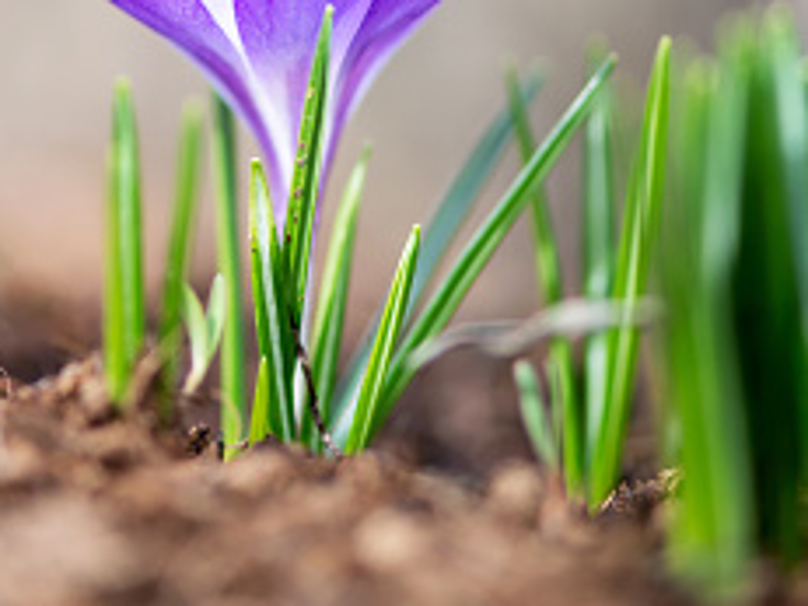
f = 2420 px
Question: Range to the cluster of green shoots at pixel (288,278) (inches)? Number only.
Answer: 9.0

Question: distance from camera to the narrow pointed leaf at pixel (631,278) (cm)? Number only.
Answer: 22.5

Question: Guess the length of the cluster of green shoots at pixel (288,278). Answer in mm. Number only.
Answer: 53

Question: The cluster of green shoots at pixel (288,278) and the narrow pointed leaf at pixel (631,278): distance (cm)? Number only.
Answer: 3.2

